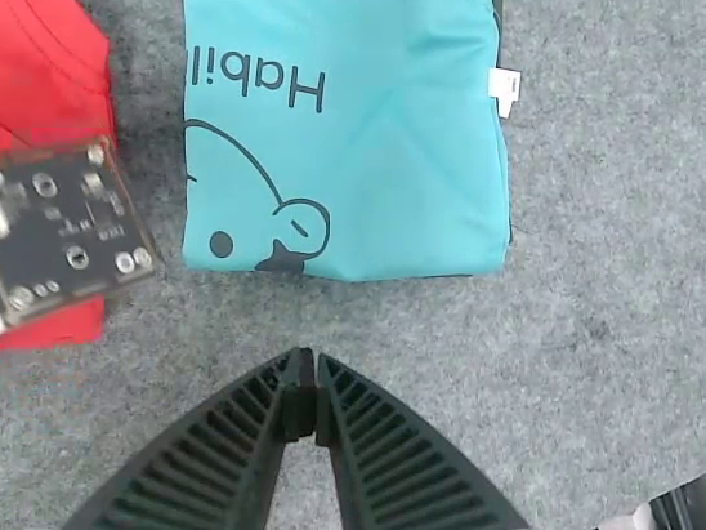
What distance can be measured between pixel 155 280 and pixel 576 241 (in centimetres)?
23.0

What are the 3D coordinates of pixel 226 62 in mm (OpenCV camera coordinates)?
(-55, -88, 255)

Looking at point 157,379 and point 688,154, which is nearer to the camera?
point 157,379

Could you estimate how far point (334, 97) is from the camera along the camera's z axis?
0.273 metres

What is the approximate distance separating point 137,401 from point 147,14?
0.183 m

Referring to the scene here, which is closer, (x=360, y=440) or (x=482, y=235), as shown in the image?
(x=360, y=440)

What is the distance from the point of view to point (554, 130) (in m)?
0.337

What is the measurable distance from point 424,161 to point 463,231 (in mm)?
36

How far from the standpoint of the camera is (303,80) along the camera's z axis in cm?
26.8

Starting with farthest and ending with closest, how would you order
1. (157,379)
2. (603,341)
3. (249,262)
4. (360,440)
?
(603,341), (157,379), (249,262), (360,440)

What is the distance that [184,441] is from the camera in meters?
0.102

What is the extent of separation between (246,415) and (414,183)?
16.9 centimetres

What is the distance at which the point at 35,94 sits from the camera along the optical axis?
23.9 cm

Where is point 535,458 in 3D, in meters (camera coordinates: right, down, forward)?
(0.099, 0.105, 0.315)

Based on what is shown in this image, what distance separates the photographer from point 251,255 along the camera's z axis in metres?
0.240

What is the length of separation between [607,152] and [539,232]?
68mm

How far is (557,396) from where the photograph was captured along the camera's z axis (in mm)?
322

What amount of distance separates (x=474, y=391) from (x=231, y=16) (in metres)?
0.219

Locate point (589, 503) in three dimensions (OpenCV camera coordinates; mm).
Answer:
(131, 132, 321)

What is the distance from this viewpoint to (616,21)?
0.354 metres

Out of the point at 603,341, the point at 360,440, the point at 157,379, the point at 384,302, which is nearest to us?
the point at 360,440

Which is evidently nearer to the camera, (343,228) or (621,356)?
(343,228)

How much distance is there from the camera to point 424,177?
10.29 inches
